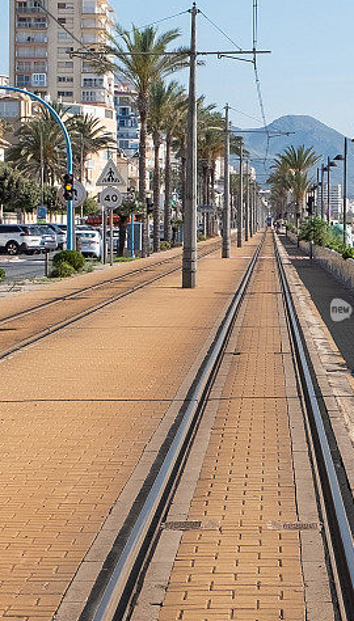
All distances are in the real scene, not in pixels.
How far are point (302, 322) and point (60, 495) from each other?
17.5m

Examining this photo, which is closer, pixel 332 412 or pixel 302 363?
pixel 332 412

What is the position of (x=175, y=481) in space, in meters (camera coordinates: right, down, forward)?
(-0.02, 1.39, 10.49)

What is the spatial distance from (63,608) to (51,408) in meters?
7.34

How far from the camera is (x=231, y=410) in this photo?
47.0ft

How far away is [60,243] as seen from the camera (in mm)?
73843

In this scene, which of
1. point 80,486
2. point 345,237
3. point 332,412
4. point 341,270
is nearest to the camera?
point 80,486

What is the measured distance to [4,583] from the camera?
758cm

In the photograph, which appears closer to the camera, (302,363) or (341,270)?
(302,363)

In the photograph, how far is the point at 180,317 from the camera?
1072 inches

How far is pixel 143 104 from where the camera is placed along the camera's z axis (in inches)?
2512

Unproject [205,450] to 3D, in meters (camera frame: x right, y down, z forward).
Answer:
(0.26, 1.28, 11.88)

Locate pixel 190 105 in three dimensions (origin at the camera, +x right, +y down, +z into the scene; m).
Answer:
(0.38, -5.63, 35.44)

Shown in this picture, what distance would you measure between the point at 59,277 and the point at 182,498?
113 ft

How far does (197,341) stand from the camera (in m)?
22.0

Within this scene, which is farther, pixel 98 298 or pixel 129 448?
pixel 98 298

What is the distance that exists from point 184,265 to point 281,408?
23.9 metres

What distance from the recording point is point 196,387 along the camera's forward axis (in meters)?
15.7

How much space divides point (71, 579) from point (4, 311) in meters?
21.9

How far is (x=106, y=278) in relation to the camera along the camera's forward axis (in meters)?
44.5

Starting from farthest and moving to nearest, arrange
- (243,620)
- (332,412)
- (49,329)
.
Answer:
(49,329) → (332,412) → (243,620)

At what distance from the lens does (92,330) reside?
2391cm

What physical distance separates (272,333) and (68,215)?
26.5 metres
